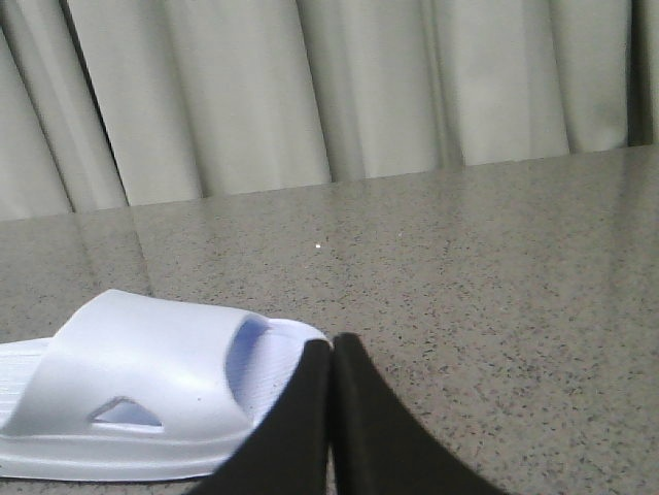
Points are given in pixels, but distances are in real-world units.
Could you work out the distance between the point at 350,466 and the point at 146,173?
Around 623 millimetres.

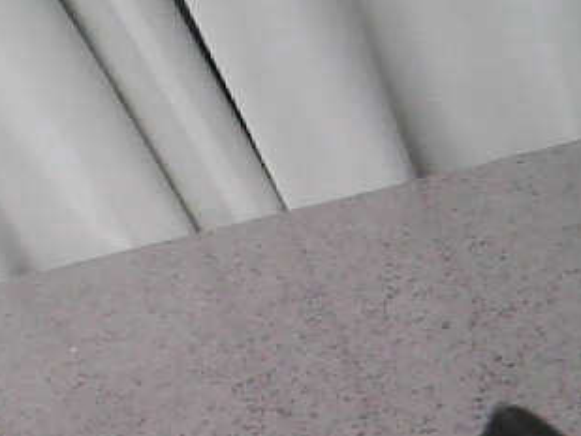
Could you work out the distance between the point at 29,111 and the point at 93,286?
Around 135 millimetres.

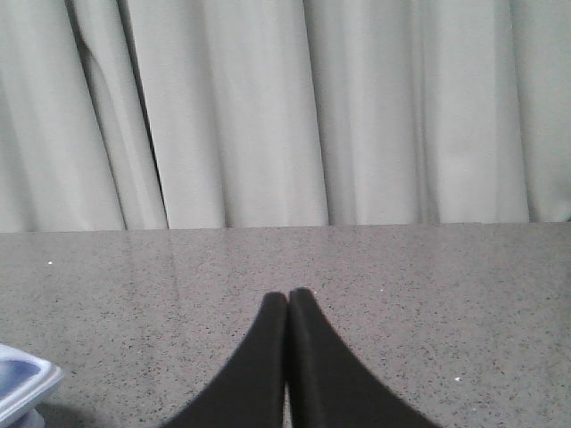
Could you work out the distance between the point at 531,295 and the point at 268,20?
Around 466 millimetres.

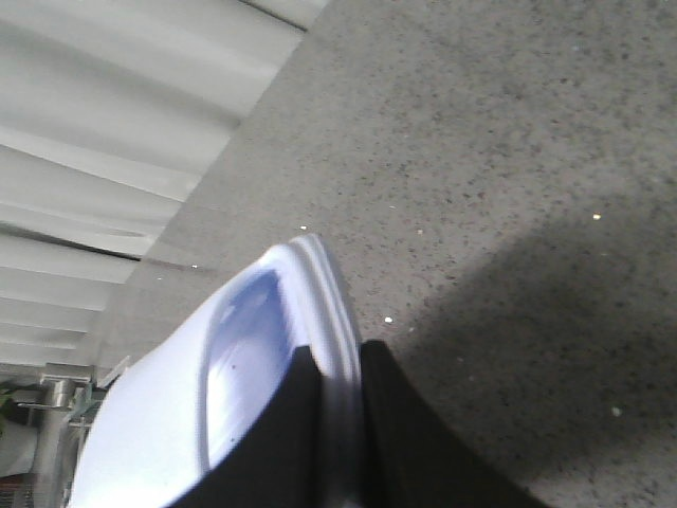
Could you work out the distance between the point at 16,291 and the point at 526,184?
Around 1039 millimetres.

